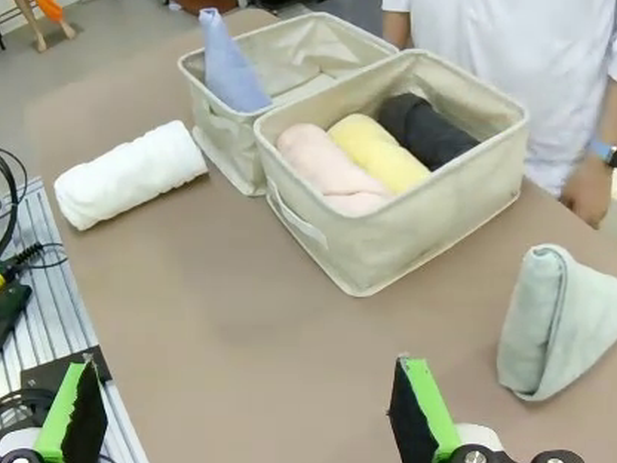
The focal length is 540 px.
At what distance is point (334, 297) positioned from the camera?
61.7cm

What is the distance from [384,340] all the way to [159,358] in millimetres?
252

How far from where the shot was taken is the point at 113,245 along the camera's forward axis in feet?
2.332

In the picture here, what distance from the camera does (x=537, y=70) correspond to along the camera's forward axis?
0.708m

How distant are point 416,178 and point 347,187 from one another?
0.084m

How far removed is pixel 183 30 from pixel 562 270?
3.187 m

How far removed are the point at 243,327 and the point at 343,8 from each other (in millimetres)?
2884

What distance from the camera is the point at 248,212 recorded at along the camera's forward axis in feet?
2.371

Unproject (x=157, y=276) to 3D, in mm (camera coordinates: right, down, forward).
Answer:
(-190, 58, 664)

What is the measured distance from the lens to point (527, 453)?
1.530 ft

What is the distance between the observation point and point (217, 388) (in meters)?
0.552

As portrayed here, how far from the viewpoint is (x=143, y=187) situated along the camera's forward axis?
726 millimetres

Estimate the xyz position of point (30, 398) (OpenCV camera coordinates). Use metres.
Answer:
(-0.401, 0.250, 0.690)

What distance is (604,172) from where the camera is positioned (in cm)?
71.7

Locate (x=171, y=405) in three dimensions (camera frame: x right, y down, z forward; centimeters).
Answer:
(-14.3, 18.7, 54.1)

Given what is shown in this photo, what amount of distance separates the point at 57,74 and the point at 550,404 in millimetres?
3252

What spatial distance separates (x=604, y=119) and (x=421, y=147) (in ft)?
0.991

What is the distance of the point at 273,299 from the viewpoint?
62.5cm

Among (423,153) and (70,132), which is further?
(70,132)

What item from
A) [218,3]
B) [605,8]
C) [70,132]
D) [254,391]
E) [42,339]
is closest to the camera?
[254,391]

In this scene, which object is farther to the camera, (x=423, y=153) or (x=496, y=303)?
(x=423, y=153)

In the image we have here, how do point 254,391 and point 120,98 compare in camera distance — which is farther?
point 120,98

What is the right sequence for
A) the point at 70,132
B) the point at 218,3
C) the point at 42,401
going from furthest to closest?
the point at 218,3
the point at 70,132
the point at 42,401
